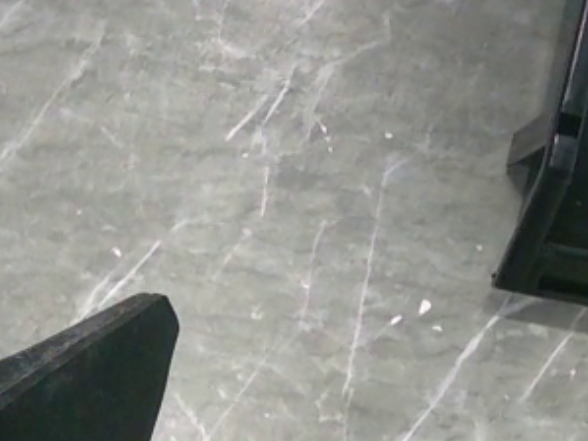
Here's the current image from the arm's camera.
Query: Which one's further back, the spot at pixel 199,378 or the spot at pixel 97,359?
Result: spot at pixel 199,378
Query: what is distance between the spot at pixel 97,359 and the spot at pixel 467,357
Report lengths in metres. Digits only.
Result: 0.213
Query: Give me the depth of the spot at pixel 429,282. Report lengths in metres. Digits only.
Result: 0.313
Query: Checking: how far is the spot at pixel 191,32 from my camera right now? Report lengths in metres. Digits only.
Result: 0.326
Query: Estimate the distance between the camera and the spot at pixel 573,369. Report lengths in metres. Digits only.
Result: 0.307
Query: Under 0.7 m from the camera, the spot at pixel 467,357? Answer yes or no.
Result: yes
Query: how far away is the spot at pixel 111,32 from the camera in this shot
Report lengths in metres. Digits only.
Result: 0.329
